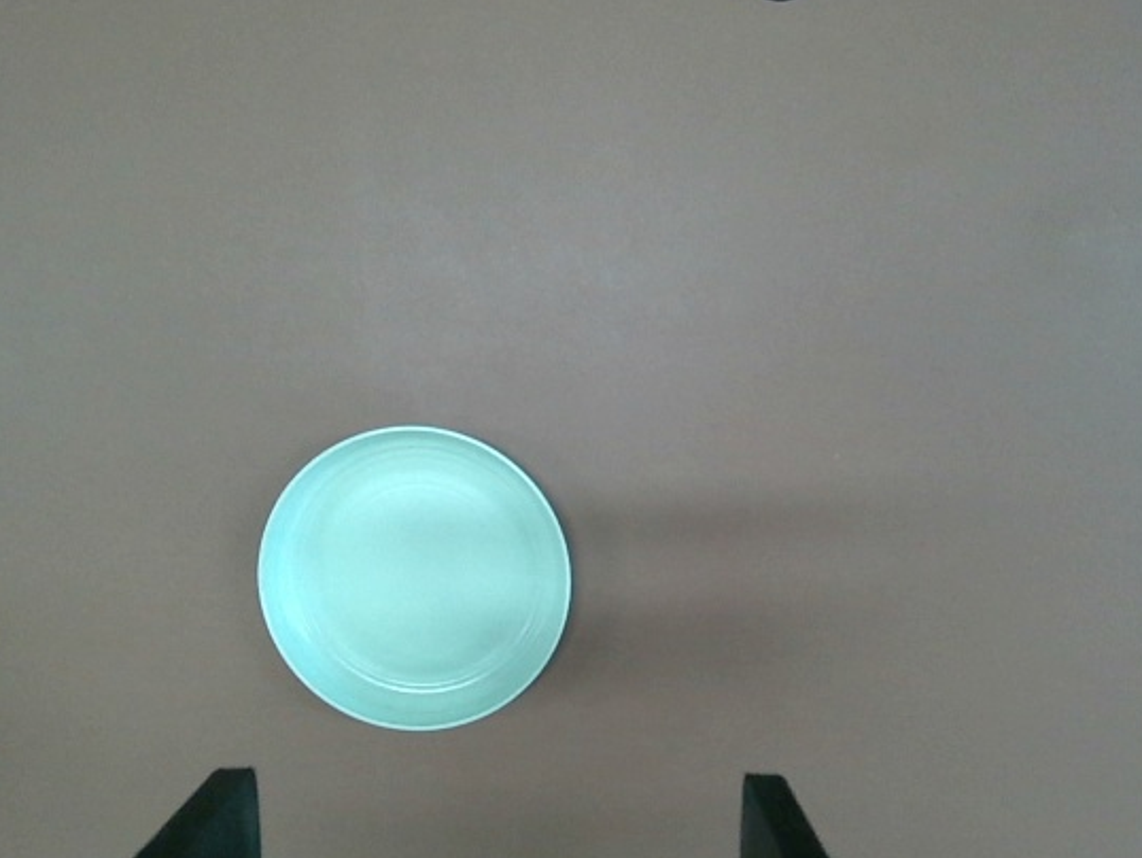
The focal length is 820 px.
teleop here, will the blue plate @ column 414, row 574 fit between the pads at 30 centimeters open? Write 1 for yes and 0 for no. 1
